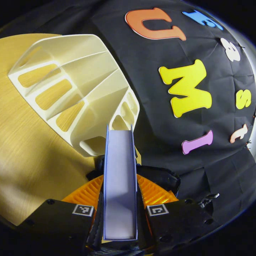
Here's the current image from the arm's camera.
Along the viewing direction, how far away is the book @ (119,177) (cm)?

About 10.6 cm.

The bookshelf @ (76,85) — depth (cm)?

About 34.1 cm from the camera.

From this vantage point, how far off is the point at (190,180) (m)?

The depth is 0.770 m.

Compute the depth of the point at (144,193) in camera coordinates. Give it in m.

0.090 m, roughly.

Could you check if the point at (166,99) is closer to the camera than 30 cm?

no

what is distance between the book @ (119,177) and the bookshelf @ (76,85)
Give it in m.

That's roughly 0.372 m.

